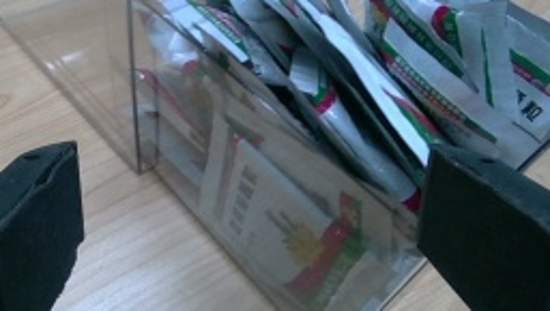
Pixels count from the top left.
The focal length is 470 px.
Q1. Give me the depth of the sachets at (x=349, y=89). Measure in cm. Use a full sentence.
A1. The sachets at (x=349, y=89) lies at roughly 16.5 cm from the camera.

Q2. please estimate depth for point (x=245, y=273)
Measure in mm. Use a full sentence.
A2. In this image, the depth of point (x=245, y=273) is roughly 218 mm.

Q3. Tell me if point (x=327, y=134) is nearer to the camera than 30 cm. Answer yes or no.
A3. yes

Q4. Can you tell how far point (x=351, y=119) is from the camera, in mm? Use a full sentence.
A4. From the lens, point (x=351, y=119) is about 165 mm away.

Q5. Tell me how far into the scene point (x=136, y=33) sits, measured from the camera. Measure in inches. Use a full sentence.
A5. The camera is separated from point (x=136, y=33) by 7.1 in.

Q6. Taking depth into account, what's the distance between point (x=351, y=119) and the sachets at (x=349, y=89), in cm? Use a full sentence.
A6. The distance of point (x=351, y=119) from the sachets at (x=349, y=89) is about 1.0 cm.

